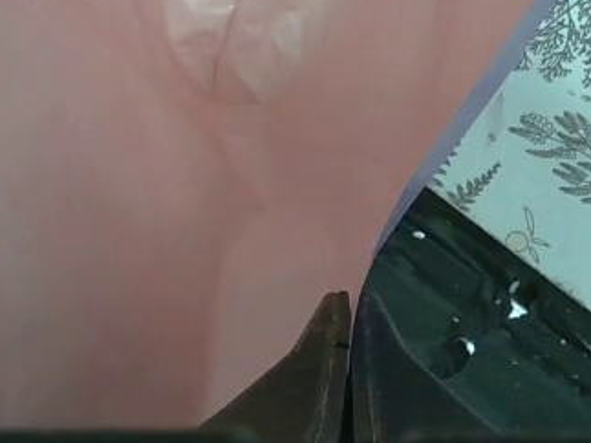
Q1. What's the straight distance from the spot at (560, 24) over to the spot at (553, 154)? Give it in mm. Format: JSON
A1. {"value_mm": 45}

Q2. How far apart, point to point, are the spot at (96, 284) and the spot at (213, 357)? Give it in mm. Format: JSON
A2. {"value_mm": 53}

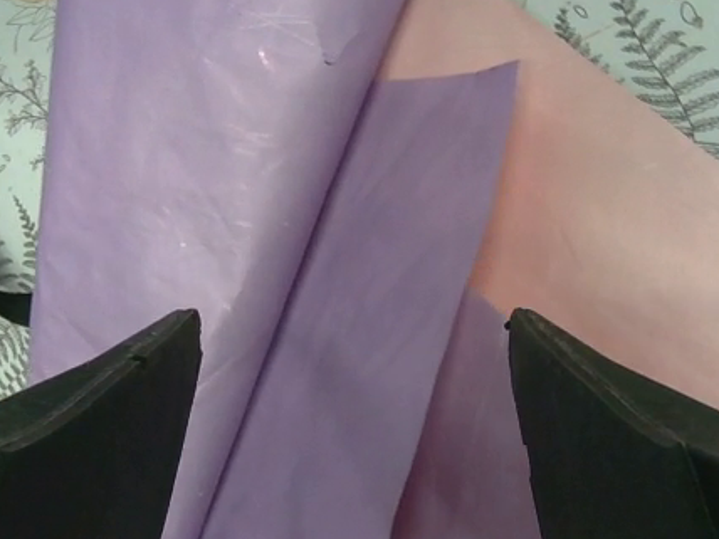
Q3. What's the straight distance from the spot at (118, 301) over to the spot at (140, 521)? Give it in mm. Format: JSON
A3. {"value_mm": 119}

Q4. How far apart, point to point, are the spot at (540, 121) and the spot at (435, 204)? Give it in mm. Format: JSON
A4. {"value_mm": 41}

